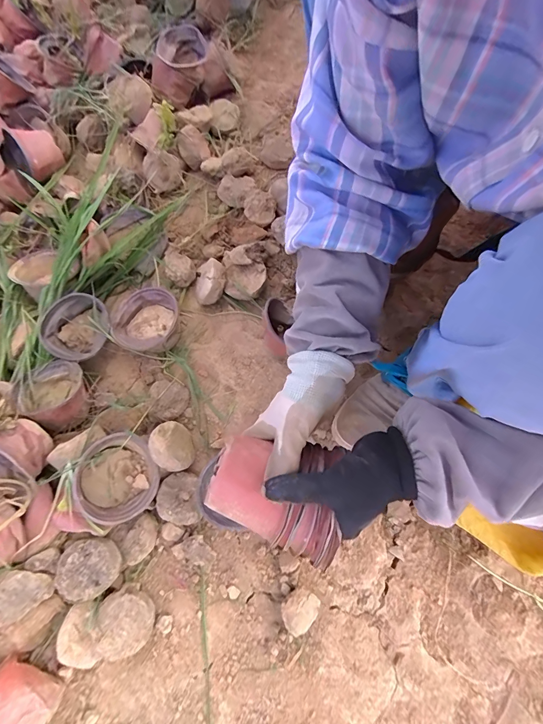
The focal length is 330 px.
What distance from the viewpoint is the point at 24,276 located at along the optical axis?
58.6 cm

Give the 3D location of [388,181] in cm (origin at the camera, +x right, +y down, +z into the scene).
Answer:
(10.9, -16.8, 31.2)

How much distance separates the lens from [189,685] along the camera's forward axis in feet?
1.39

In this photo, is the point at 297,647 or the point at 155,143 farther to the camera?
the point at 155,143

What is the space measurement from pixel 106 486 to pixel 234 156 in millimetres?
615

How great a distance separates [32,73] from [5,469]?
80.1 centimetres

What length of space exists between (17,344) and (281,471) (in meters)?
0.49

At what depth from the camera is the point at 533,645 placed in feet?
1.43

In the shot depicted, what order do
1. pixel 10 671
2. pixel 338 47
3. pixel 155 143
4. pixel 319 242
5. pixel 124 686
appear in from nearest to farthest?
1. pixel 338 47
2. pixel 319 242
3. pixel 10 671
4. pixel 124 686
5. pixel 155 143

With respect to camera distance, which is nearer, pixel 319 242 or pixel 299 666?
pixel 319 242

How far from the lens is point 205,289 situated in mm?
562

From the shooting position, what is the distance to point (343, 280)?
319 mm

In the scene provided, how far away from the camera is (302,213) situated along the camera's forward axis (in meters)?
0.36

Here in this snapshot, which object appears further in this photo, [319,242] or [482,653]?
[482,653]

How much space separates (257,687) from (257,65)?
1.22 metres

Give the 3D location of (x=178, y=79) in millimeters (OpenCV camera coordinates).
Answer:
(-189, -574, 679)

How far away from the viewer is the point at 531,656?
16.96 inches

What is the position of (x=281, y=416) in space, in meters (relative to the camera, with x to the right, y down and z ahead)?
(0.010, 0.052, 0.319)

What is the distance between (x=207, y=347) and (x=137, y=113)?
481mm

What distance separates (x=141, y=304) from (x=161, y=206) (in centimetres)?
24.7

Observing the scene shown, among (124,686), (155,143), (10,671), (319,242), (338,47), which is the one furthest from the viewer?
(155,143)

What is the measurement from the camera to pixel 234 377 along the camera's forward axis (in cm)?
55.3

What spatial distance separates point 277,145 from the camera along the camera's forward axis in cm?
71.1
